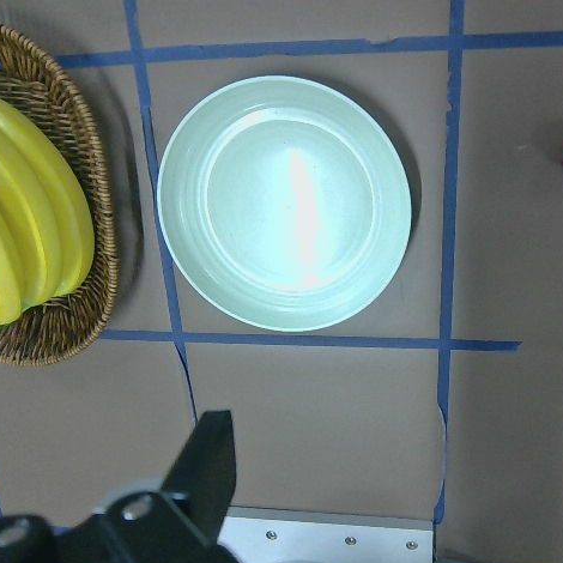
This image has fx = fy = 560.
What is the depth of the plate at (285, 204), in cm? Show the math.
Real size ≈ 19.6 cm
Opposite edges: (167, 145), (400, 261)
Size in pixels = √((400 − 167)² + (261 − 145)²) = 260 px
Depth = focal length × real size / size in pixels = 560 × 19.6 / 260 = 42.2 cm
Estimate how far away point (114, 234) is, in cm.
44.0
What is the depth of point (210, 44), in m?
0.415
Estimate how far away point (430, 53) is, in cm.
39.9
